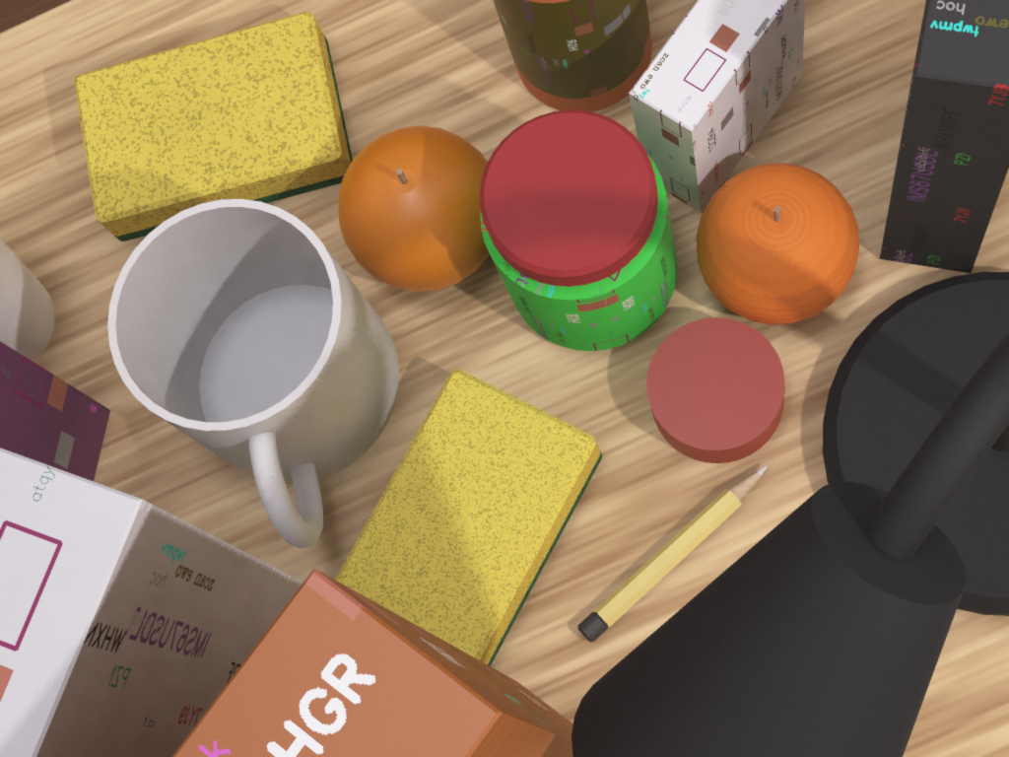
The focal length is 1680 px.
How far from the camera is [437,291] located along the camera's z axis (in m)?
0.697

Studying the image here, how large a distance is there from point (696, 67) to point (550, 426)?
146 millimetres

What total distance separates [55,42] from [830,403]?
38.0 cm

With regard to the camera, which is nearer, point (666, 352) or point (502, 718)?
point (502, 718)

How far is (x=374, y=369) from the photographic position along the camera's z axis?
2.132 ft

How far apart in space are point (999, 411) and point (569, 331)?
289 mm

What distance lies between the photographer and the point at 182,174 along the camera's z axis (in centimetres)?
69.9

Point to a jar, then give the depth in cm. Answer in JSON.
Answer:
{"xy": [579, 230], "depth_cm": 59.3}

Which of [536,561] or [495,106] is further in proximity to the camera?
[495,106]

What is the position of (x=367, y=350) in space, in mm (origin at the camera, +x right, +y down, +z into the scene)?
(-52, -11, 635)

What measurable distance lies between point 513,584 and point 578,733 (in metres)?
0.205

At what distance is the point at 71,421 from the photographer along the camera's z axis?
2.198 ft

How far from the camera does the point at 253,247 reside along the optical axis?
2.155ft

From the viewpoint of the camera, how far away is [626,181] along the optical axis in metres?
0.595

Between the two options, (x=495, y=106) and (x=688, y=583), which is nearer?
(x=688, y=583)

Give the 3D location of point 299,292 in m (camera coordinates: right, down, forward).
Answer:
(-0.086, -0.036, 0.702)

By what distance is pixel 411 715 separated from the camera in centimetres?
34.9

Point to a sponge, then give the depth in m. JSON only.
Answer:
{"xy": [213, 124], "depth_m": 0.702}

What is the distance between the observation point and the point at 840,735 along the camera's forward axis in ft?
1.268
